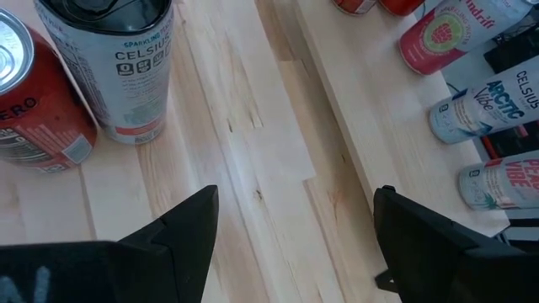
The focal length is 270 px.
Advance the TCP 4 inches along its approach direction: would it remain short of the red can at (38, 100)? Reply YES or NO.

NO

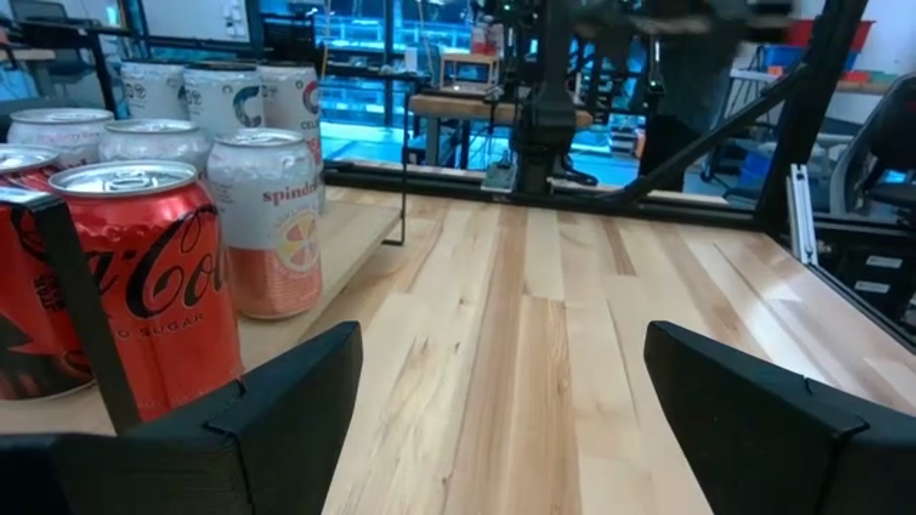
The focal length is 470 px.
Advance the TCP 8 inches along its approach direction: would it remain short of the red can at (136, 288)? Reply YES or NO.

NO

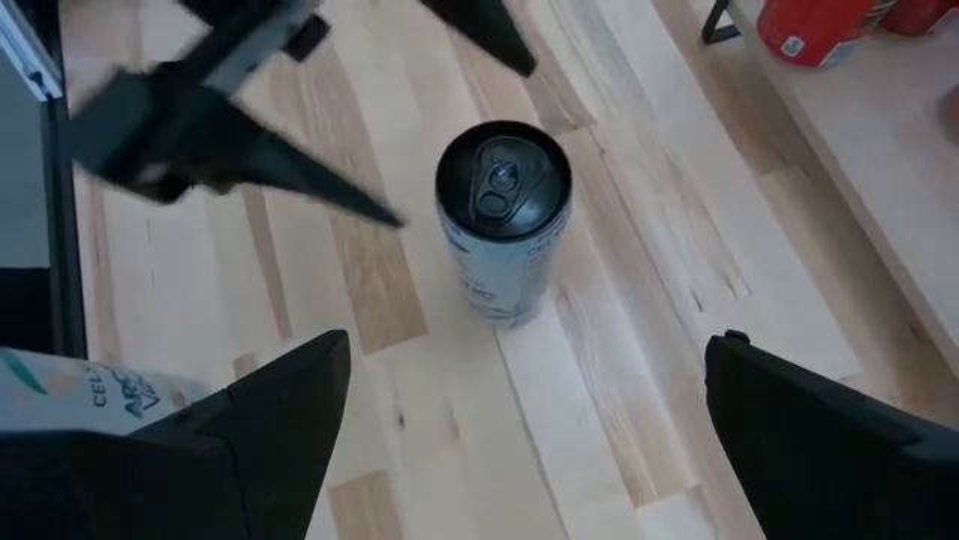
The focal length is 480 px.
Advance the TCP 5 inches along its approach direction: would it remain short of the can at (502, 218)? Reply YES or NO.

NO

